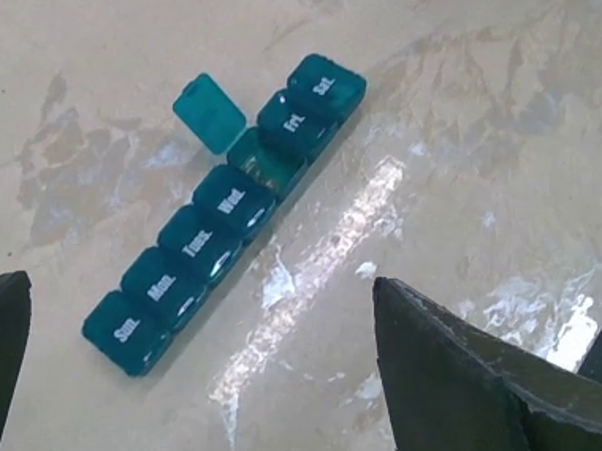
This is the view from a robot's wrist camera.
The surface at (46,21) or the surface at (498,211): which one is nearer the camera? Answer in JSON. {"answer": "surface at (498,211)"}
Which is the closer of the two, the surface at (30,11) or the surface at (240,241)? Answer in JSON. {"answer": "surface at (240,241)"}
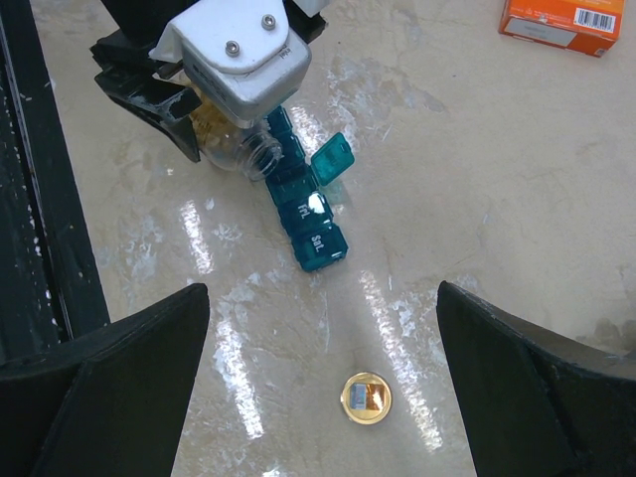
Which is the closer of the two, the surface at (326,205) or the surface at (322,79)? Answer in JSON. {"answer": "surface at (326,205)"}
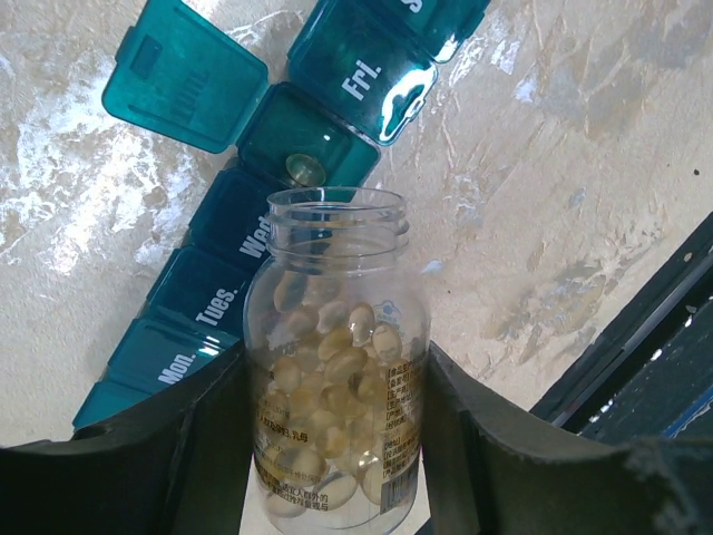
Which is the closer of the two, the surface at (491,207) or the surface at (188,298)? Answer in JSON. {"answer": "surface at (188,298)"}
